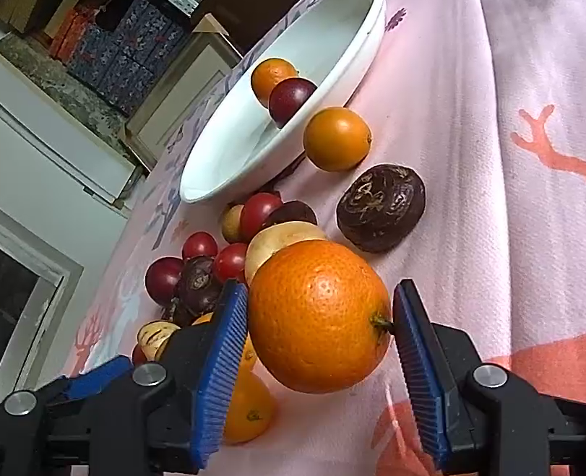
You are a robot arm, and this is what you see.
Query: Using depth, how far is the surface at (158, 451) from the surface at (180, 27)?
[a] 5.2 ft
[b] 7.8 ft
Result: [a] 5.2 ft
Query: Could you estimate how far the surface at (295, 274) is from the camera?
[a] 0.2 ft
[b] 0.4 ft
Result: [b] 0.4 ft
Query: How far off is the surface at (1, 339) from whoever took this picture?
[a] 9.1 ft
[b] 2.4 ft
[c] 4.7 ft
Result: [c] 4.7 ft
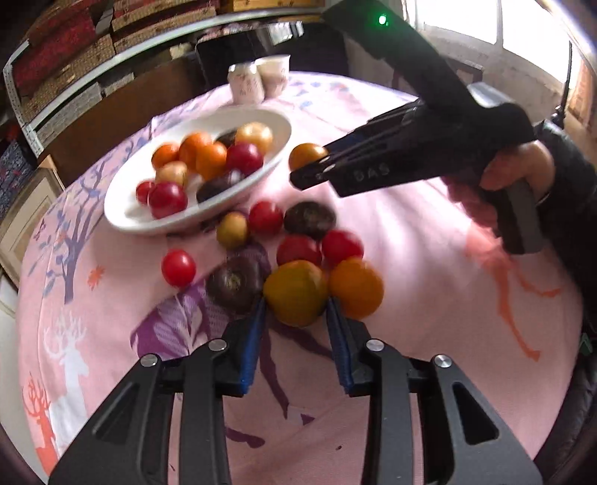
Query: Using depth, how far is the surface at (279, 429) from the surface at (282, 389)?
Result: 0.1 ft.
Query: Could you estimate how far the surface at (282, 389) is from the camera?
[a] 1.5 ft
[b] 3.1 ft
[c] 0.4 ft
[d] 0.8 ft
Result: [c] 0.4 ft
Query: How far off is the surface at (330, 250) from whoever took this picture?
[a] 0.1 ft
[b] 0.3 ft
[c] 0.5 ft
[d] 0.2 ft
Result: [c] 0.5 ft
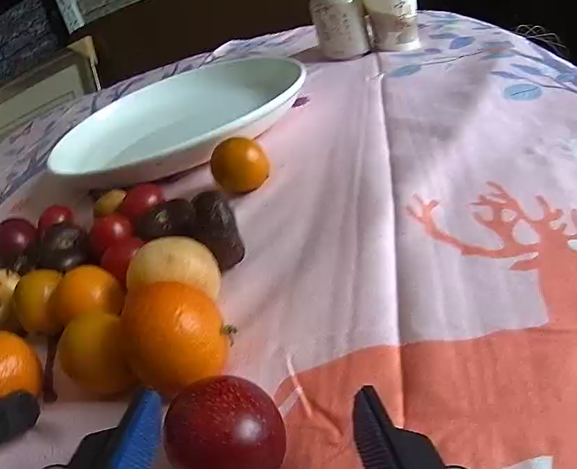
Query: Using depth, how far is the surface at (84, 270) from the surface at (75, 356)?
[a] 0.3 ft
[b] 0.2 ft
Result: [b] 0.2 ft
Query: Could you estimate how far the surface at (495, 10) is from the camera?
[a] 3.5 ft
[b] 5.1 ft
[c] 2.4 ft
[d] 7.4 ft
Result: [a] 3.5 ft
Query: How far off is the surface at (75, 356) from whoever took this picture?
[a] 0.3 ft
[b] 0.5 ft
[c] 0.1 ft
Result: [b] 0.5 ft
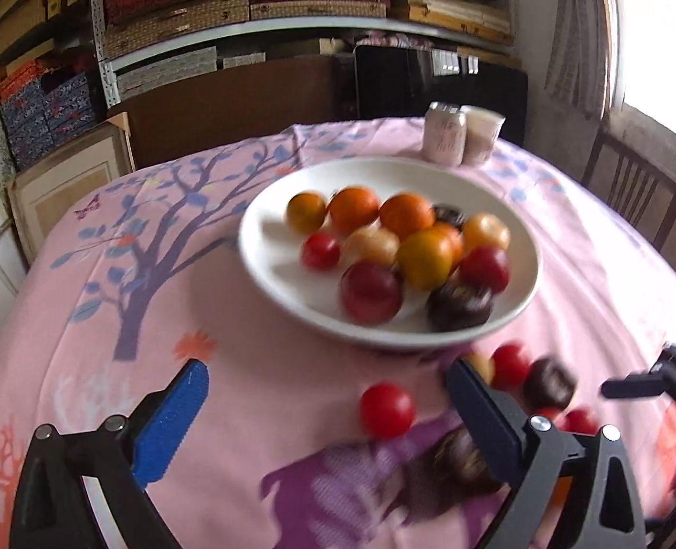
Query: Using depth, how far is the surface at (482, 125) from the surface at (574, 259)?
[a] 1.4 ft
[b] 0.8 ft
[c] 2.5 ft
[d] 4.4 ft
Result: [b] 0.8 ft
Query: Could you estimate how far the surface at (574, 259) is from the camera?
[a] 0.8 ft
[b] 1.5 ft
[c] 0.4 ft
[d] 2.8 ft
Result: [a] 0.8 ft
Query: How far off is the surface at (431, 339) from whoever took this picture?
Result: 0.5 ft.
